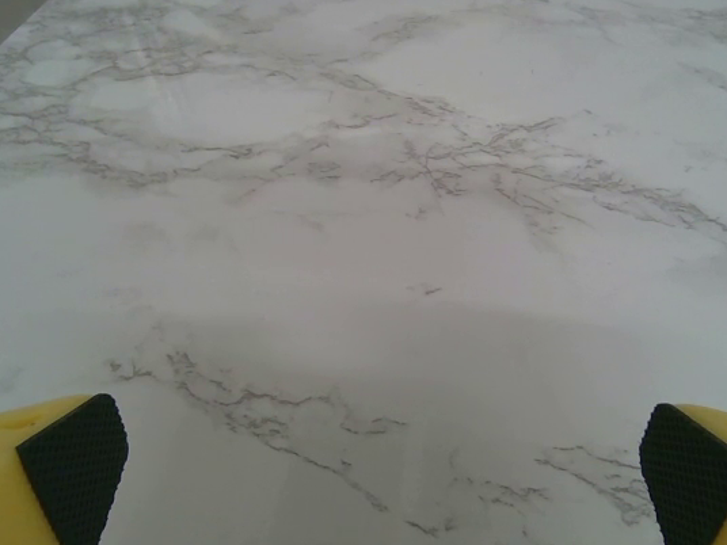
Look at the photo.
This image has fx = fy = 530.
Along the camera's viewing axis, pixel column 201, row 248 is 8.0 inches out.
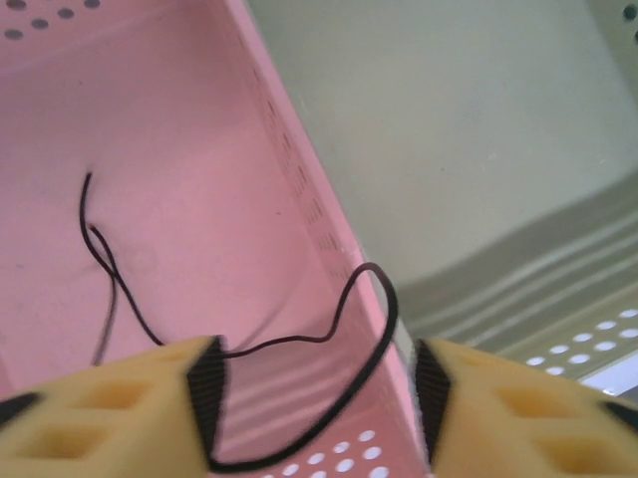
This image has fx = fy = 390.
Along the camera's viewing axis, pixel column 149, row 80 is 8.7 inches out.
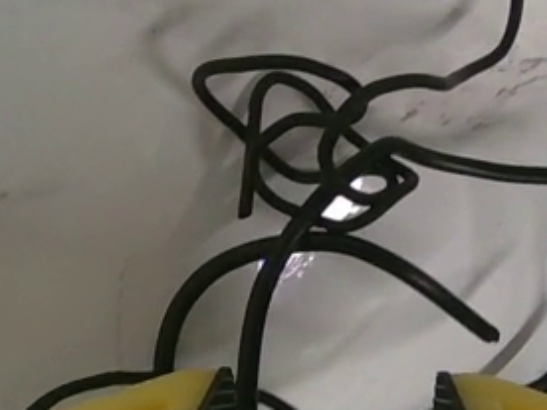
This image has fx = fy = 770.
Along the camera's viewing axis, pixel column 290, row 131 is 4.4 inches out.
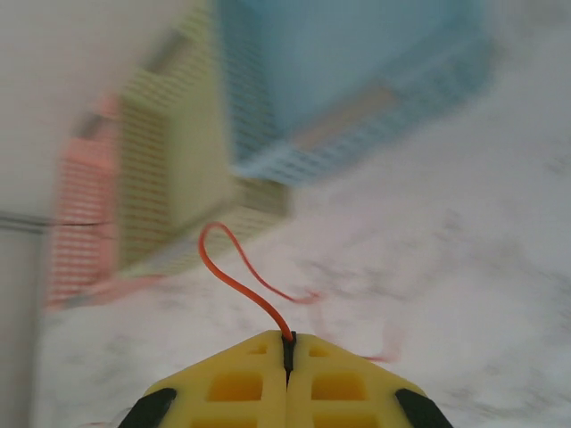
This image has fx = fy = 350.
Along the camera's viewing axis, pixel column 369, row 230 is 12.0 inches out.
